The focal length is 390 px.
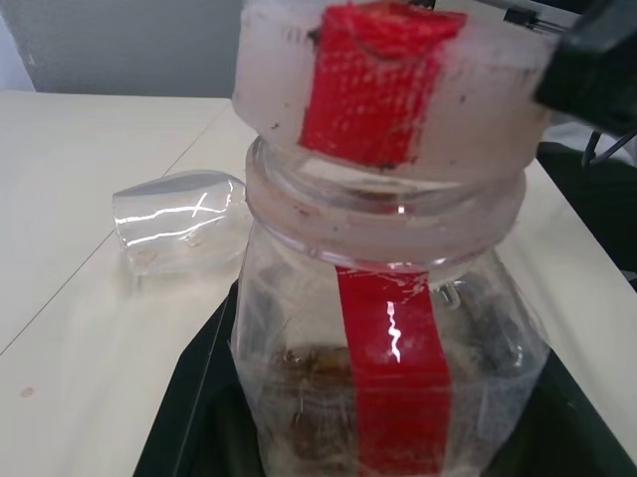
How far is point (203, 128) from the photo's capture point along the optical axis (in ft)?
1.689

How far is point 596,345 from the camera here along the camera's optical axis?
0.241 m

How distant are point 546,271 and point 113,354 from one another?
30.5 centimetres

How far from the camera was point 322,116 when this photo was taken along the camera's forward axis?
0.282ft

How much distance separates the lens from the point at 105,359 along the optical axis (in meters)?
0.236

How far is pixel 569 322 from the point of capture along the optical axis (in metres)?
0.255

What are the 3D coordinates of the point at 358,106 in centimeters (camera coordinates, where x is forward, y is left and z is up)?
(8.3, -0.8, 2.7)

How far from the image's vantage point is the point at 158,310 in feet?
0.870

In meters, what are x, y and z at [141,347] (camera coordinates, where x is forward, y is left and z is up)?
(0.242, 0.111, -0.069)

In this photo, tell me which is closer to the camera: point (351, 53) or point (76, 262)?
point (351, 53)

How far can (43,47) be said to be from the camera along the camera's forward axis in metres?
0.678

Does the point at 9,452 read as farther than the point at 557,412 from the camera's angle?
Yes

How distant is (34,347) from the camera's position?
0.243 metres

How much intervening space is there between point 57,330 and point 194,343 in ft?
0.787

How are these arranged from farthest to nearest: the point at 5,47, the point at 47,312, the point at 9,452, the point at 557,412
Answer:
the point at 5,47
the point at 47,312
the point at 9,452
the point at 557,412

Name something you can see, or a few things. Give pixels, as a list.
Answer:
- wine glass (179,231)

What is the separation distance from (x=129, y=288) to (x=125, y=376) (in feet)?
0.246

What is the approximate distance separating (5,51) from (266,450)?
0.894 m
